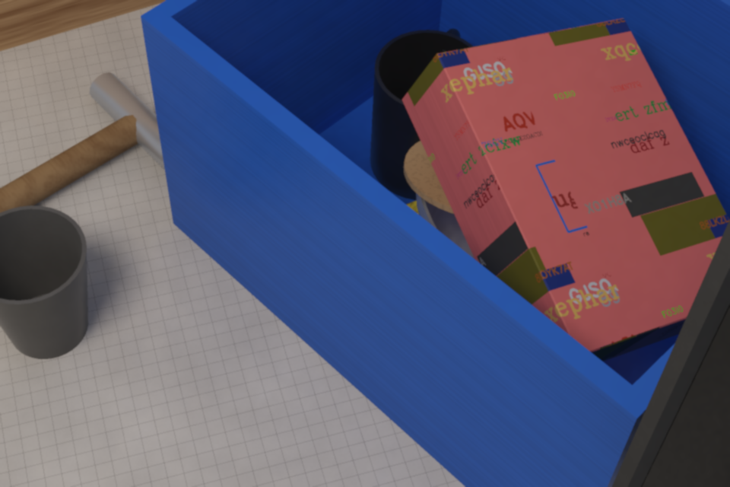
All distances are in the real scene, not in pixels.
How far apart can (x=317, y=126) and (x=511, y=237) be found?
31.5 cm

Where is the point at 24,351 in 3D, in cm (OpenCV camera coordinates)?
(-24.3, 7.7, 88.8)

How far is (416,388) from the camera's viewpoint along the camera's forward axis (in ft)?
2.662

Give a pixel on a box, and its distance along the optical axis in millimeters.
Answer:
(572,180), 761 millimeters

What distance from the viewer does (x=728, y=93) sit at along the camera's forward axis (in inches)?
33.84

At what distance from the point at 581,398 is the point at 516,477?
0.134 m

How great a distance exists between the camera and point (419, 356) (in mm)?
780

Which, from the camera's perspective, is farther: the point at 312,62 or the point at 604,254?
the point at 312,62

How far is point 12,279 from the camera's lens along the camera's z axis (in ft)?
2.940

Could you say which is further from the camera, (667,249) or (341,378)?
(341,378)

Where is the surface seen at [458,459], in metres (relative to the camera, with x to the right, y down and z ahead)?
(0.063, 0.144, 0.827)

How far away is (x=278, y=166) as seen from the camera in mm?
771

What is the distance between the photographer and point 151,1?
1.109 meters

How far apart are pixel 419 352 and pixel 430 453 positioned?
0.112m

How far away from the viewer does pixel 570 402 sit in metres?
0.673

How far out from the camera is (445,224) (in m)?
0.897

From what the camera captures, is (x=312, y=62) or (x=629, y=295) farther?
(x=312, y=62)

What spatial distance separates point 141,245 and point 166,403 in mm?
141
